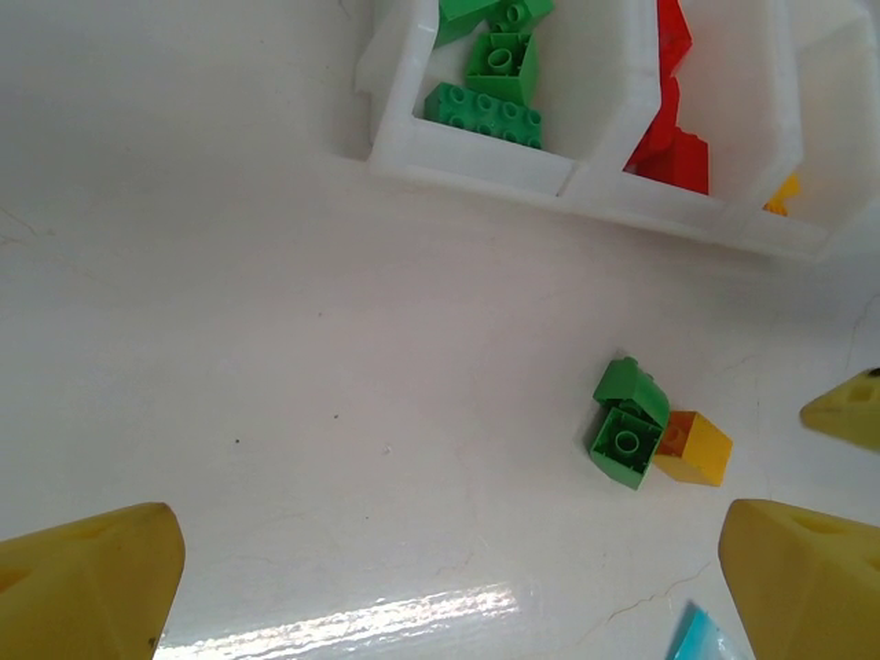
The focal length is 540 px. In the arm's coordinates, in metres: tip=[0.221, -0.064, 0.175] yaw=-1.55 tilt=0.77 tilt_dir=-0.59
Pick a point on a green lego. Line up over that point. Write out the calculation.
Green lego: pixel (454, 106)
Going straight down, the gripper lands at: (268, 462)
Error right in the image ≈ 0.081 m
Error up in the image ≈ 0.175 m
Image right, in the arm's axes = (cos(yaw), sin(yaw)) = (cos(-1.55), sin(-1.55)) = (0.021, -1.000)
Image up, in the arm's axes = (-sin(yaw), cos(yaw)) = (1.000, 0.021)
Move = error right * image right + error up * image up = 0.081 * (0.021, -1.000) + 0.175 * (1.000, 0.021) = (0.177, -0.077) m
New position = tip + move = (0.221, -0.064) + (0.177, -0.077) = (0.398, -0.141) m
Distance to move = sqrt(0.177^2 + (-0.077)^2) = 0.193 m
Lined up before the move (within 0.02 m)? 0.193 >= 0.02, so no
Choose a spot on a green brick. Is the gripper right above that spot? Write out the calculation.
Green brick: pixel (524, 19)
Going straight down, the gripper lands at: (268, 462)
Error right in the image ≈ 0.120 m
Error up in the image ≈ 0.234 m
Image right, in the arm's axes = (cos(yaw), sin(yaw)) = (cos(-1.55), sin(-1.55)) = (0.021, -1.000)
Image up, in the arm's axes = (-sin(yaw), cos(yaw)) = (1.000, 0.021)
Move = error right * image right + error up * image up = 0.120 * (0.021, -1.000) + 0.234 * (1.000, 0.021) = (0.237, -0.115) m
New position = tip + move = (0.221, -0.064) + (0.237, -0.115) = (0.458, -0.179) m
Distance to move = sqrt(0.237^2 + (-0.115)^2) = 0.263 m
Lined up (within 0.02 m)? 0.263 >= 0.02, so no
